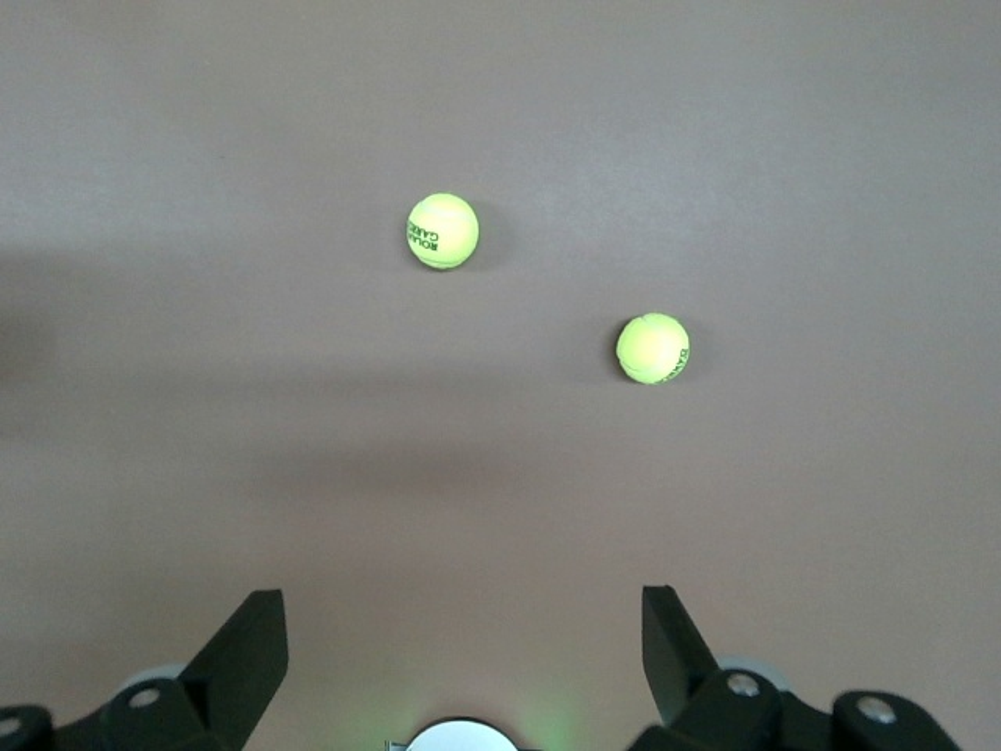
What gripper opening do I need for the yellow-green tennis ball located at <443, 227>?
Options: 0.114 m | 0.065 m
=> 0.065 m
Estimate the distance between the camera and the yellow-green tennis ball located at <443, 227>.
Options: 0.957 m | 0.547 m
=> 0.547 m
